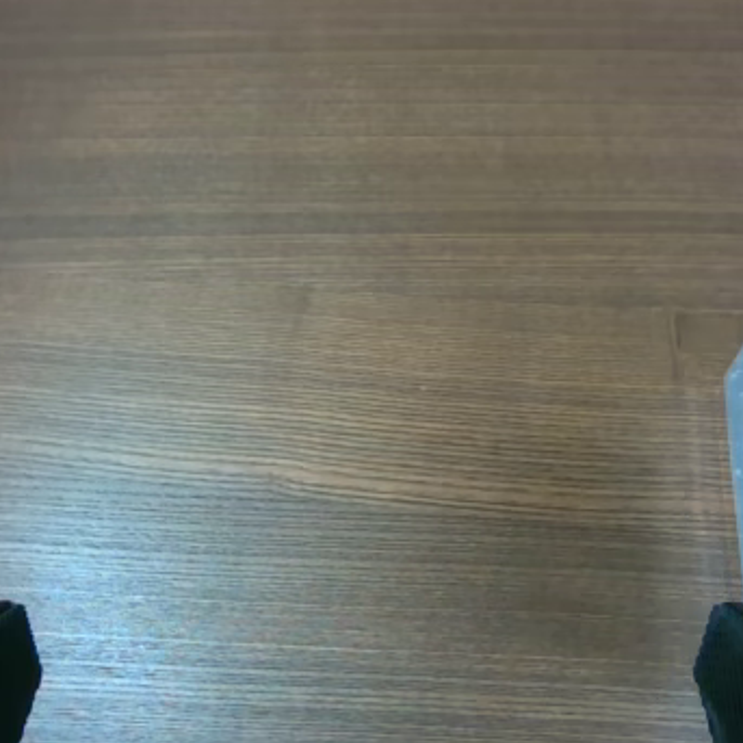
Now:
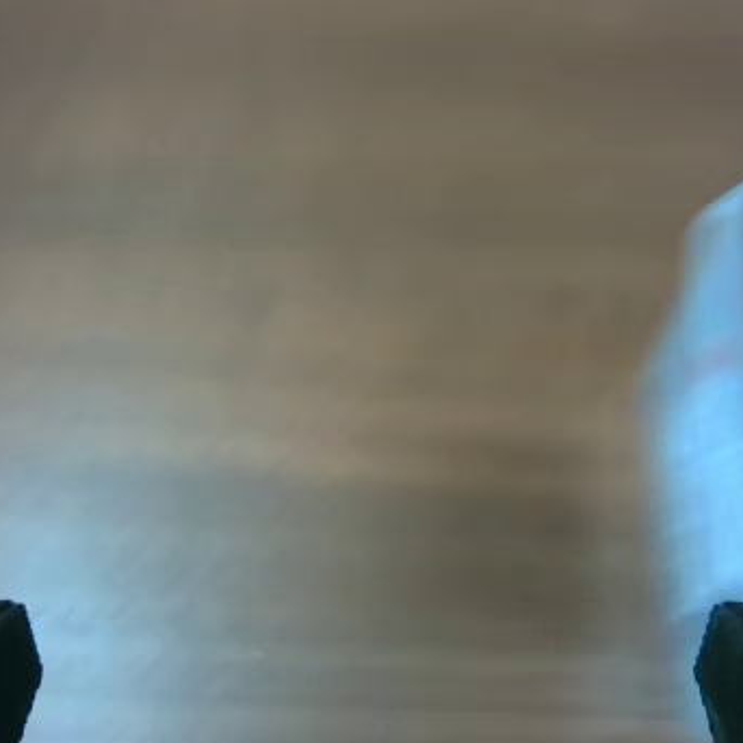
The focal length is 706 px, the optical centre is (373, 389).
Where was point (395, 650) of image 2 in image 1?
[448, 685]
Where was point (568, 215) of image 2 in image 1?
[631, 211]
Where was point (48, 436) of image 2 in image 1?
[83, 447]
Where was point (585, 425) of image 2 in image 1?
[653, 440]
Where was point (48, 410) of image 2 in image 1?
[84, 420]
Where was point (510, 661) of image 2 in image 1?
[573, 700]
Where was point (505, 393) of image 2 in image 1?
[565, 404]
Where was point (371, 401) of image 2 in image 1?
[421, 413]
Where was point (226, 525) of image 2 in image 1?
[267, 544]
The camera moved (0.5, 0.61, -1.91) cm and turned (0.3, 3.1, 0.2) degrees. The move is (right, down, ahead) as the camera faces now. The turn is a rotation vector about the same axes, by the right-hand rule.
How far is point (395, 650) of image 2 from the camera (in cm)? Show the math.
Match in image 1: (448, 685)
Lens distortion: small
Corrected for the turn = (448, 685) rotated by (-0.3, -3.1, -0.2) degrees = (411, 688)
Shift in y = 688 - 650 = 38 px
Pixels from centre = 688 - 389 = 299 px
Depth = (focal length * move down - pixels from centre * move ahead) / shift = (706 * 0.61 - 299 * (-1.91)) / 38 = (430.66 - (-571.09)) / 38 = 1001.75 / 38 = 26.4 cm
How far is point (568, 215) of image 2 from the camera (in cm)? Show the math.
Match in image 1: (631, 211)
Lens distortion: small
Corrected for the turn = (631, 211) rotated by (-0.3, -3.1, -0.2) degrees = (588, 217)
Shift in x = 588 - 568 = 20 px
Pixels from centre = 588 - 373 = 215 px
Depth = (focal length * move right - pixels from centre * move ahead) / shift = (706 * 0.5 - 215 * (-1.91)) / 20 = (353 - (-410.65)) / 20 = 763.65 / 20 = 38.2 cm
